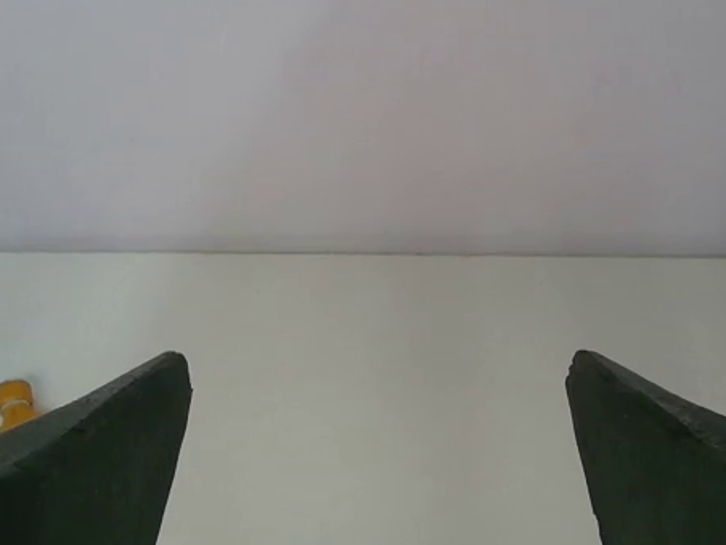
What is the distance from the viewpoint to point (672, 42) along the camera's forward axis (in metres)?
0.580

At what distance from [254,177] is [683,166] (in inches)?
19.32

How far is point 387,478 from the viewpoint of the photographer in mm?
594

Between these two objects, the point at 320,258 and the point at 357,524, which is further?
the point at 320,258

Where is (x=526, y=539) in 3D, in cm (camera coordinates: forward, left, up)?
(53.3, -14.2, -23.2)

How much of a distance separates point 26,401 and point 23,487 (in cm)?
71.6

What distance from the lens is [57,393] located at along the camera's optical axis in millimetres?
720

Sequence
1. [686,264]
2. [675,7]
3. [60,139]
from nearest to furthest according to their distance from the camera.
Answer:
[675,7] < [686,264] < [60,139]

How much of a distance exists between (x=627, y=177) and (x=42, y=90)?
674 mm

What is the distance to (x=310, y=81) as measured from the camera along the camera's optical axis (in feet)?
2.205

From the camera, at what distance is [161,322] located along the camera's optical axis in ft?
2.583

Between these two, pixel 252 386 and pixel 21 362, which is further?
pixel 21 362

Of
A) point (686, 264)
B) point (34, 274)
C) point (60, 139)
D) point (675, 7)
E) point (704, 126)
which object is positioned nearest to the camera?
point (675, 7)

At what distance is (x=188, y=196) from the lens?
816mm

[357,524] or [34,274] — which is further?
[34,274]

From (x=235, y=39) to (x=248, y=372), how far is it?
1.168 feet

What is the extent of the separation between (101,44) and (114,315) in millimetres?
325

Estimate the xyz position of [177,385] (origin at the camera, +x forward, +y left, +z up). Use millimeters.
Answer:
(140, 41, -25)

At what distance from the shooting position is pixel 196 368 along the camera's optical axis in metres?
0.725

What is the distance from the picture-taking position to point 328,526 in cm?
56.9

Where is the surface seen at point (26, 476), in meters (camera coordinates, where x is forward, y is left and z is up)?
(0.081, 0.043, -0.026)

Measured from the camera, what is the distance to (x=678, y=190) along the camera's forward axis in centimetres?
68.7

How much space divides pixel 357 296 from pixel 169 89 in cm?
31.8
